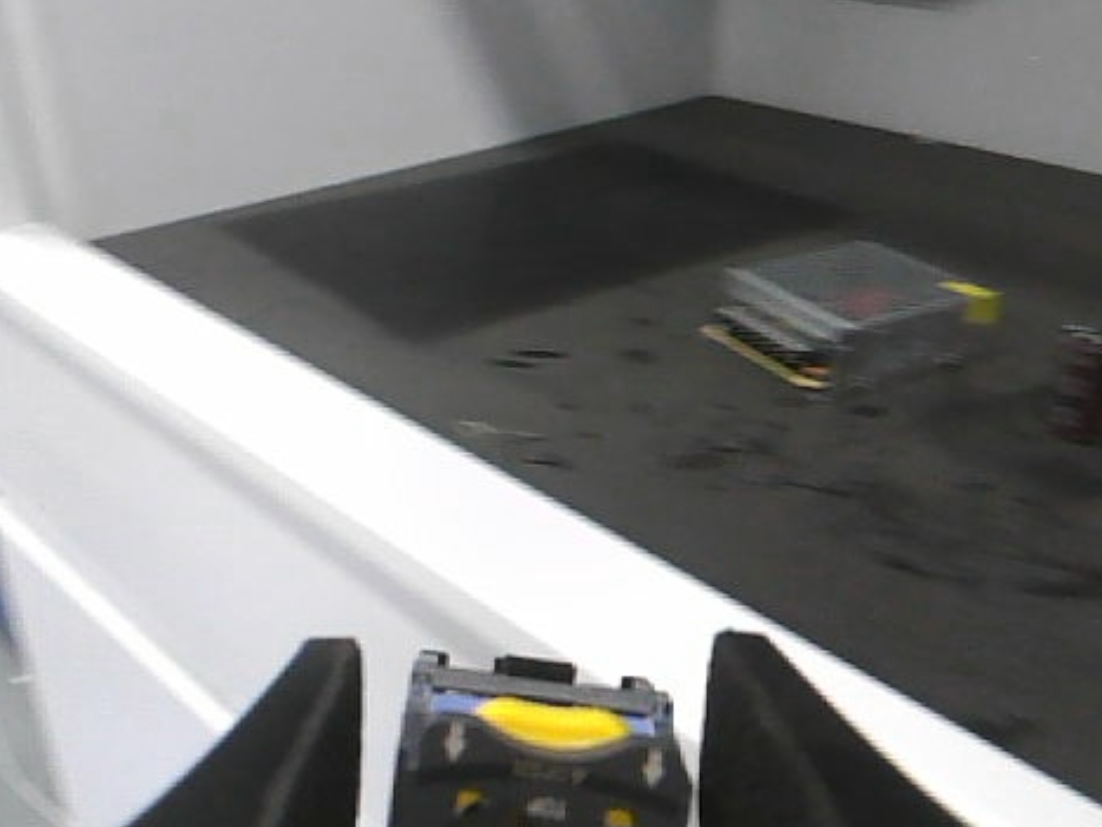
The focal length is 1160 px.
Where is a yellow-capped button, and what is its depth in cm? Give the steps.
Position in the image: (547, 726)
Edge pixels: (480, 717), (628, 734)
Size in the image = √((628 - 480)² + (734 - 717)²) = 149 px
Real size ≈ 1.5 cm
Depth = focal length · real size / size in the image = 1160 · 1.5 / 149 = 11.7 cm
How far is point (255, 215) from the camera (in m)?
0.886
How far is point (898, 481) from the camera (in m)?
0.543
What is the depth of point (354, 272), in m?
0.773
